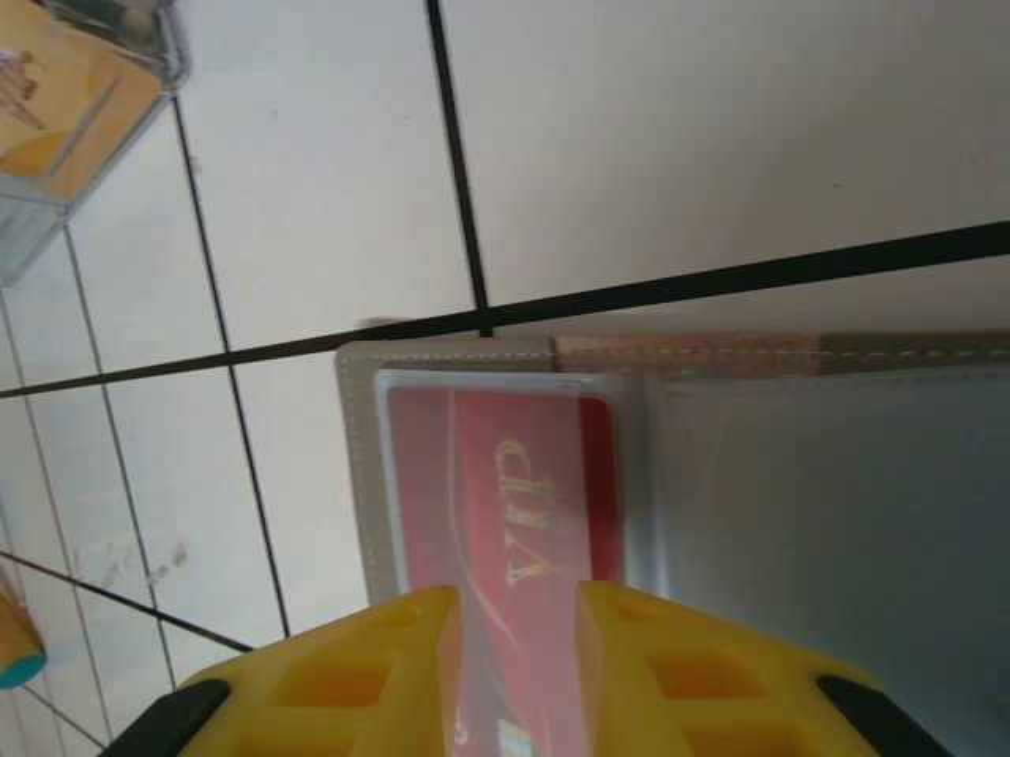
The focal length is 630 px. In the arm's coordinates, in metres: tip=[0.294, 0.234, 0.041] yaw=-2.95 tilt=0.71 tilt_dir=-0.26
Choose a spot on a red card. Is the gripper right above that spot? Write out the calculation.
Red card: pixel (507, 477)
Spot straight below the gripper: (586, 565)
Offset right in the picture ~ -0.017 m
Offset up in the picture ~ 0.013 m
Picture right, in the arm's axes = (cos(yaw), sin(yaw)) = (cos(-2.95), sin(-2.95)) = (-0.982, -0.190)
Picture up, in the arm's axes = (-sin(yaw), cos(yaw)) = (0.190, -0.982)
Move = offset right * picture right + offset up * picture up = -0.017 * (-0.982, -0.190) + 0.013 * (0.190, -0.982) = (0.019, -0.010) m
New position = tip + move = (0.294, 0.234) + (0.019, -0.010) = (0.313, 0.224) m
Distance to move = sqrt(0.019**2 + (-0.010)**2) = 0.021 m
Lined up (within 0.02 m)? 0.021 >= 0.02, so no
